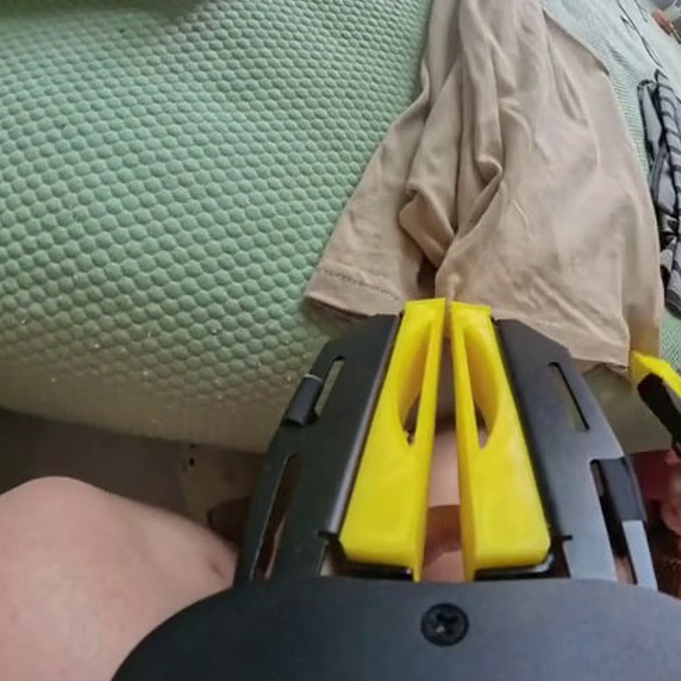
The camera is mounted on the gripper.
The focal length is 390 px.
- Guess how far the spot at (106,274) is from the lens. Tell me briefly.
- Around 21.3 centimeters.
- Distance from camera: which is greater, the spot at (162,327) or the spot at (347,130)? Tell me briefly.
- The spot at (347,130), by depth.
- How far is the spot at (210,116) from the spot at (176,39)? Tell me briefly.
- Roughly 7.2 centimeters.
- Range to the spot at (176,39)? Answer in a sentence.
- That's 22.5 centimeters.
- How far from the camera would you say the spot at (210,116) is? Tell me briefly.
- Around 23.7 centimeters.
